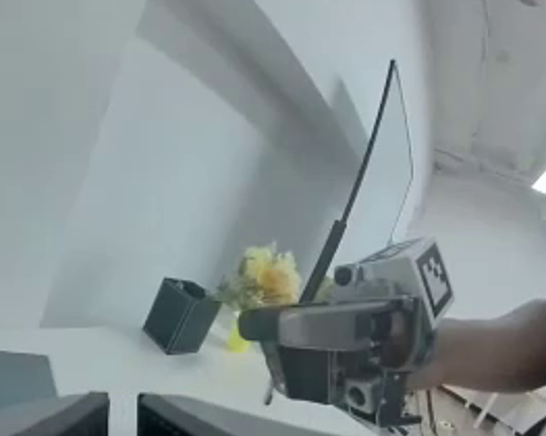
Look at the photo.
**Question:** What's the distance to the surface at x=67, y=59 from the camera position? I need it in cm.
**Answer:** Looks like 30.9 centimetres.

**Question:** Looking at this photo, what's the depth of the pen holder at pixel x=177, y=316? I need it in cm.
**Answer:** It's roughly 52.5 centimetres from the lens.

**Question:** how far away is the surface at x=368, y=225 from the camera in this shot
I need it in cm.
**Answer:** The camera is 139.0 centimetres from the surface at x=368, y=225.

